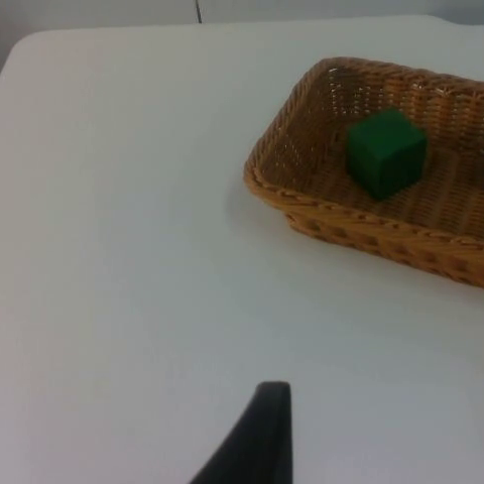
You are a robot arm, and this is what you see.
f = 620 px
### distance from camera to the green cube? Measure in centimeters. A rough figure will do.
50 cm

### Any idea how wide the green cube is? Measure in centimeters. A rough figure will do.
7 cm

